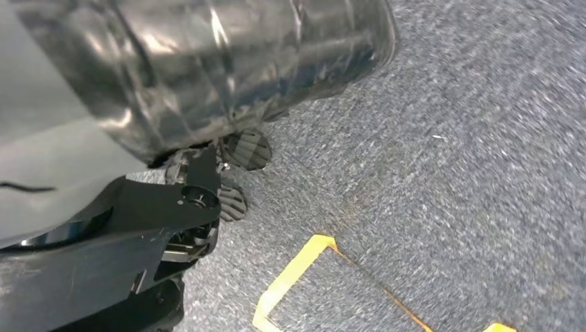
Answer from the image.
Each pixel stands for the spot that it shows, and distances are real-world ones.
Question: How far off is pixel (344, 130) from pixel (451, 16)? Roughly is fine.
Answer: Looks like 9 centimeters.

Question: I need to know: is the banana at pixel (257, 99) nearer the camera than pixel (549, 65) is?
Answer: I don't see the banana anywhere in the frame.

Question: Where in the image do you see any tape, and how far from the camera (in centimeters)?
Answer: (294, 281), 25 centimeters

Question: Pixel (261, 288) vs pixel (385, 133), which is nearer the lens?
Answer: Pixel (385, 133), by the look of it.

